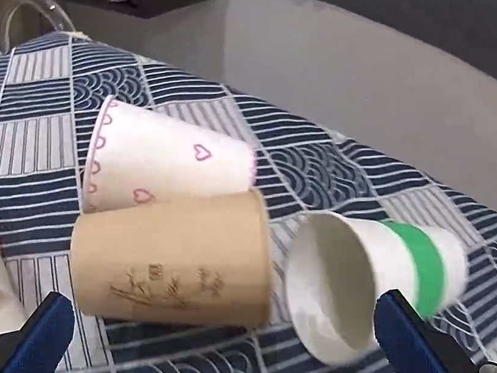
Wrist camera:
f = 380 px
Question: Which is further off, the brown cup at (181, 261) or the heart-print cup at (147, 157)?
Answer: The heart-print cup lies farther out.

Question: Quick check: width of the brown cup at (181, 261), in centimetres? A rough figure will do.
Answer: The brown cup at (181, 261): about 5 centimetres.

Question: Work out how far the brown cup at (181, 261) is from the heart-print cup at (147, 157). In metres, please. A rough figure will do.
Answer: ~0.06 metres

